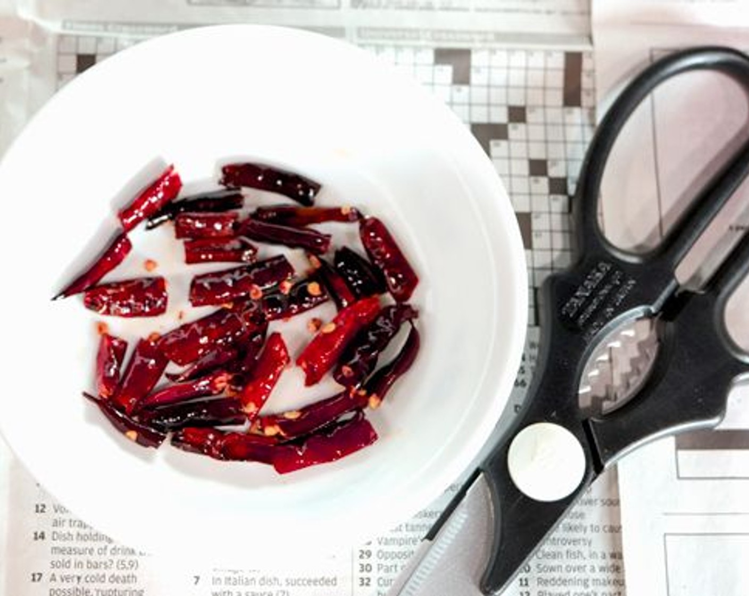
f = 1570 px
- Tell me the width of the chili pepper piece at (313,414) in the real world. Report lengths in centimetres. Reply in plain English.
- The breadth of the chili pepper piece at (313,414) is about 0.6 cm.
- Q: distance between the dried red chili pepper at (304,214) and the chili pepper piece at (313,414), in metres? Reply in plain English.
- A string stretched from the dried red chili pepper at (304,214) to the chili pepper piece at (313,414) would measure 0.050 m.
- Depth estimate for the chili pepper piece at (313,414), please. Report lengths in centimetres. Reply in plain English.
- The chili pepper piece at (313,414) lies at roughly 38.5 cm from the camera.
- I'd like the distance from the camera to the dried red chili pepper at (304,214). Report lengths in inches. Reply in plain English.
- The dried red chili pepper at (304,214) appears at a camera distance of 15.5 in.
